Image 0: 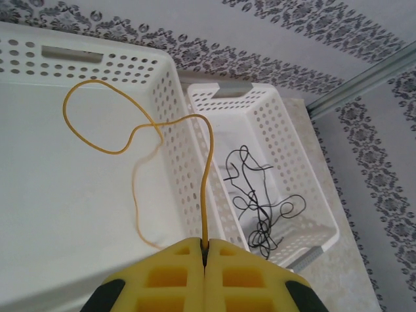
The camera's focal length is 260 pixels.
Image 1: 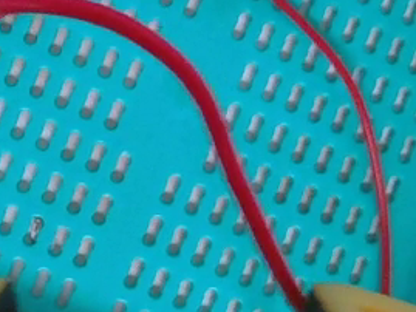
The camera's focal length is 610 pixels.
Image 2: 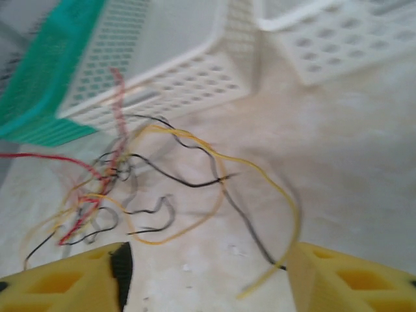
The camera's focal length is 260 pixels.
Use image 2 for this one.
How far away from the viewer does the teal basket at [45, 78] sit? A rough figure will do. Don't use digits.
Five hundred forty-four millimetres.
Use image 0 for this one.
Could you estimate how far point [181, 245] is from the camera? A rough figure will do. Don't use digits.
Eighty-four millimetres.
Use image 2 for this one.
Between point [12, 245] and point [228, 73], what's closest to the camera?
Point [228, 73].
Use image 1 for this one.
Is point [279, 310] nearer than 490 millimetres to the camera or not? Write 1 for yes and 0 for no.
1
